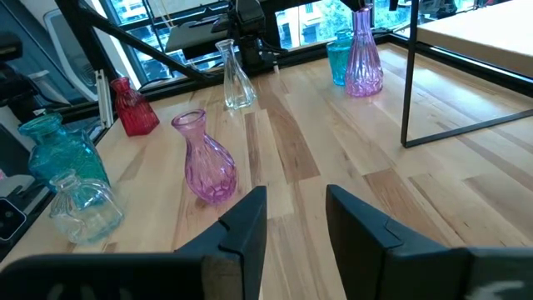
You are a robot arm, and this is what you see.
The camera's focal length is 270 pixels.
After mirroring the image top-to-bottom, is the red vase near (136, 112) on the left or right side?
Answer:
Left.
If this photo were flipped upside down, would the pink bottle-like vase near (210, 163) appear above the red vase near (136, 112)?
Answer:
Yes.
